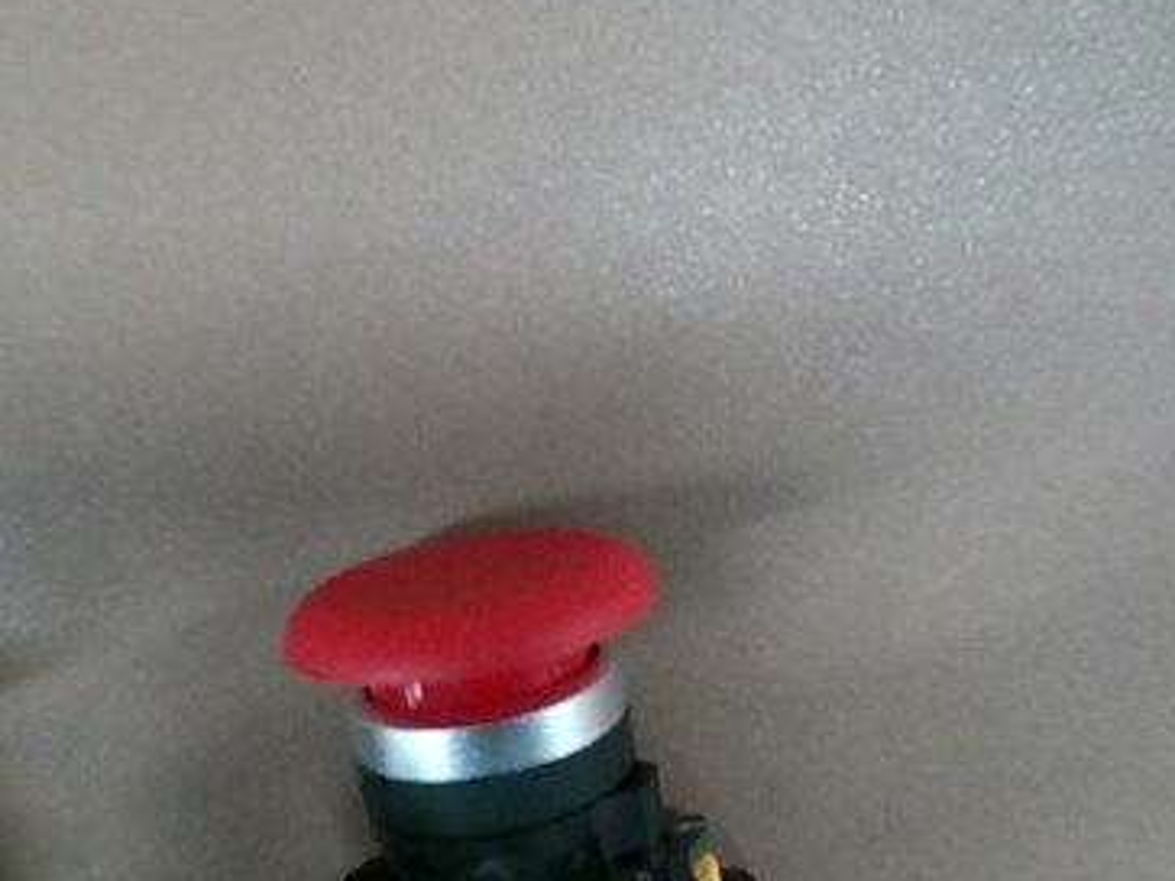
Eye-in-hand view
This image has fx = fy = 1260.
From the image, estimate how long the red cap really is. -> 1.4 inches
Let me know the depth of the red cap. -> 5.0 inches
